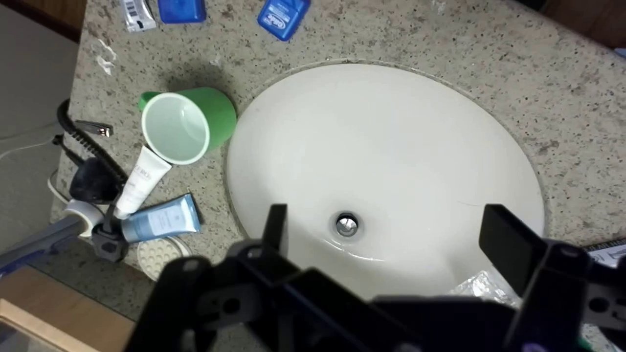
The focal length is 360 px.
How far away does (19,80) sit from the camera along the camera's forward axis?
95.0cm

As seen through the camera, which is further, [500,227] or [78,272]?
[78,272]

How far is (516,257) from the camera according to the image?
0.132 m

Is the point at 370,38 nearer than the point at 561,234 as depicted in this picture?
Yes

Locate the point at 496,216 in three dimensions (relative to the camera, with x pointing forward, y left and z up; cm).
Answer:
(14.6, -7.3, -1.6)

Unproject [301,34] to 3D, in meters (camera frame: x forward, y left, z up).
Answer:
(0.403, 0.017, 0.160)

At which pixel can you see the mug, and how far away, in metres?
(219, 115), 0.397 metres

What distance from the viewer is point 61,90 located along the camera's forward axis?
3.291 ft

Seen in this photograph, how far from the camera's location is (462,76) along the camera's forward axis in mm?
384

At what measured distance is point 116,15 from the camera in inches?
17.16

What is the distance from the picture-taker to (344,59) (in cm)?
40.3

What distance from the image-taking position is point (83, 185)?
0.487 meters

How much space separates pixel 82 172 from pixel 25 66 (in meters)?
0.798

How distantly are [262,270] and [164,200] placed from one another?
1.499 feet

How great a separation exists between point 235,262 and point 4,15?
169.0 cm

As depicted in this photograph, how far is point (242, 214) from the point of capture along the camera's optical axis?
19.98 inches

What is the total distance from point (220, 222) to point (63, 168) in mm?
253

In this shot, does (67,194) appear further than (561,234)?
Yes
